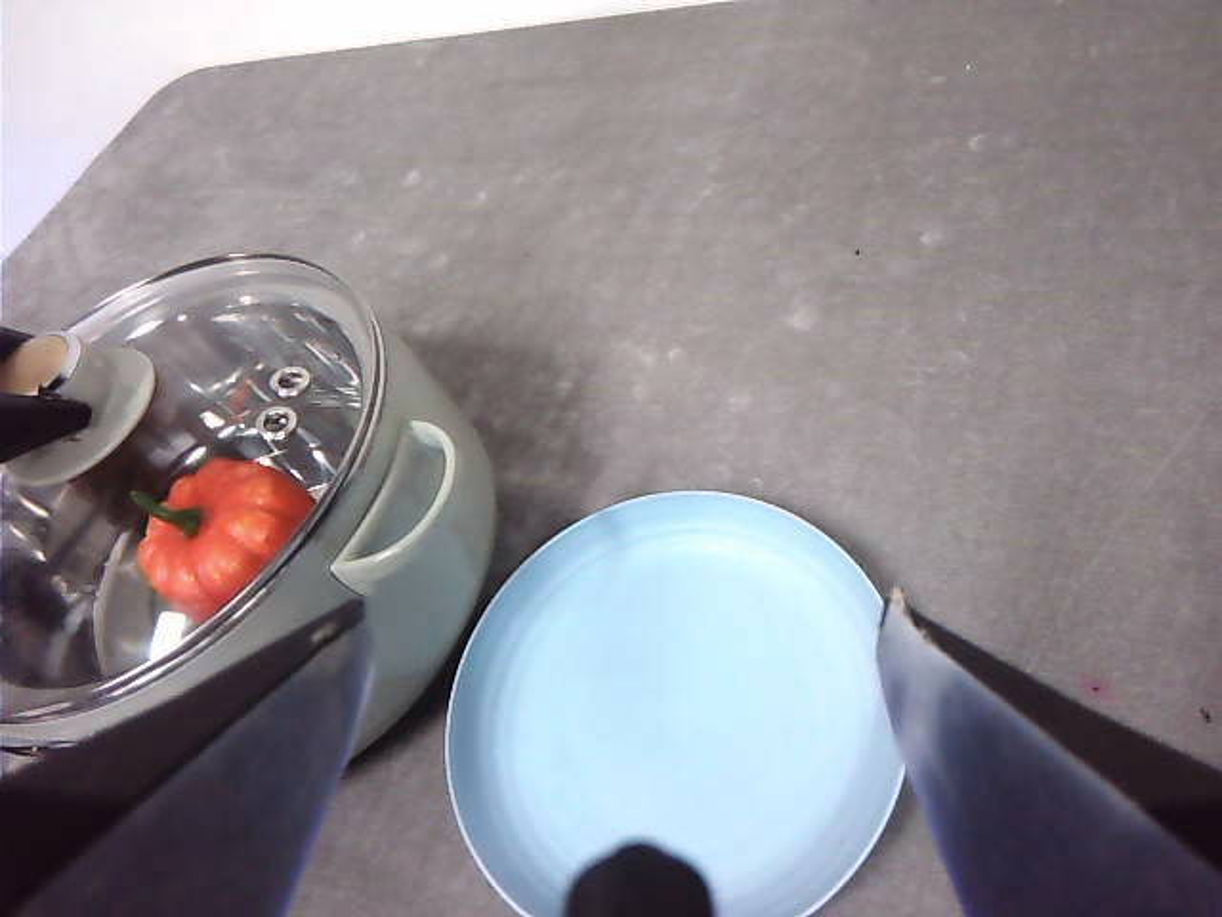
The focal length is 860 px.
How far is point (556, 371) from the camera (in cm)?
51.9
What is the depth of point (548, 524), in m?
0.459
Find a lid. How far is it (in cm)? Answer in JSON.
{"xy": [260, 344], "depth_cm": 44.9}
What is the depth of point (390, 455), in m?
0.349
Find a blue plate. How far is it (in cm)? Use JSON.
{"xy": [669, 688], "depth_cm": 38.4}
